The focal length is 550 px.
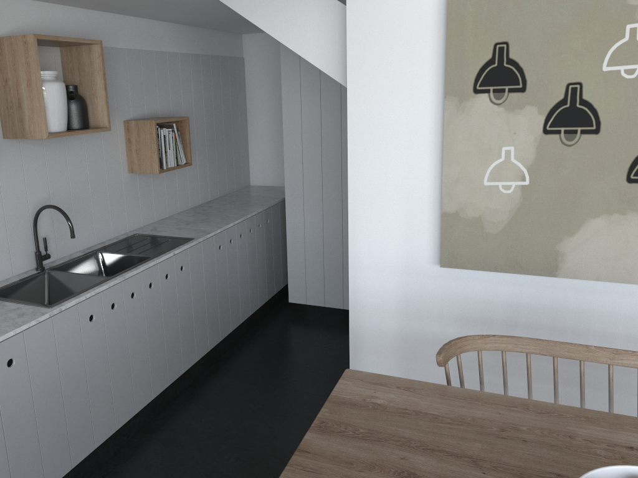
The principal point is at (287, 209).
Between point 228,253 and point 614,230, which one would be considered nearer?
point 614,230

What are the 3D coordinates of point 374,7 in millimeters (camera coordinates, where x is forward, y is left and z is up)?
(2531, -399, 928)

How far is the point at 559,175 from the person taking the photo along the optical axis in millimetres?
2327

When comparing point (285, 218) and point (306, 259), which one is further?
point (285, 218)

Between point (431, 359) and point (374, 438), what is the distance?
1447mm

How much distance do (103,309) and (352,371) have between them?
1411 mm

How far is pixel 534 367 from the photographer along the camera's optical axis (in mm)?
2595

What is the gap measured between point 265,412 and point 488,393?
177cm

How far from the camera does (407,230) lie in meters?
2.69

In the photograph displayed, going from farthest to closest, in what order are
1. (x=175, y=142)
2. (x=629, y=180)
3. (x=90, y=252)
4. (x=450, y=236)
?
(x=175, y=142)
(x=90, y=252)
(x=450, y=236)
(x=629, y=180)

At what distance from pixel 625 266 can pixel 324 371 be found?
1891mm

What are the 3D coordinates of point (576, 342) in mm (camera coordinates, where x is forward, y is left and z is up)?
(2499, -1313, -605)

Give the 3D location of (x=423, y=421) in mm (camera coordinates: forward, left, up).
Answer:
(1501, -373, -579)

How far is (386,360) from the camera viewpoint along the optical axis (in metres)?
2.88

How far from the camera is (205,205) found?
14.6 feet

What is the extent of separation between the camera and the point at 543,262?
243cm

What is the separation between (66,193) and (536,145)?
2.47m

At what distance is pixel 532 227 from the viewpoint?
2413 millimetres

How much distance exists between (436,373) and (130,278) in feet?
5.38

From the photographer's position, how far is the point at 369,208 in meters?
2.74

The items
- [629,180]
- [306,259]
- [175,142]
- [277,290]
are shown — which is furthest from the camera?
[277,290]

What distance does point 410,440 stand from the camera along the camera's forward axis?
1.42 metres

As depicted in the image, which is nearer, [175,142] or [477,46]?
[477,46]
